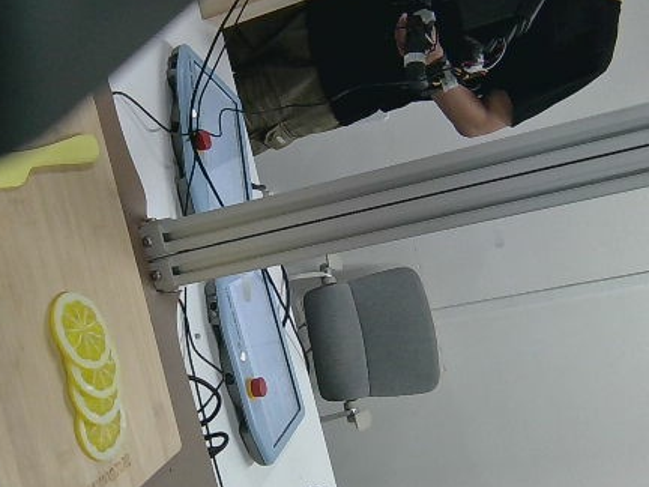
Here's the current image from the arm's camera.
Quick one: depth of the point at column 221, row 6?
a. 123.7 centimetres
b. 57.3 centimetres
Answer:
a.
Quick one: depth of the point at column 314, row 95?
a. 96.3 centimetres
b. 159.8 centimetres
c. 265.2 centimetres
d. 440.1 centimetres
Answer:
b.
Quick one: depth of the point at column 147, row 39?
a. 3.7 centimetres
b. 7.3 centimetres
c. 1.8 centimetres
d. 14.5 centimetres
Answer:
b.
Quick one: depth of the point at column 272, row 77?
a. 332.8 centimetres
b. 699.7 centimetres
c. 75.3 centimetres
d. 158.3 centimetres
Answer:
d.
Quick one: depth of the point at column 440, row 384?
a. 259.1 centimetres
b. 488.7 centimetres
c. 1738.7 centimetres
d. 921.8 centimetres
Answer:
a.
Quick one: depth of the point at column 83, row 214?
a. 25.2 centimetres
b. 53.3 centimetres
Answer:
b.
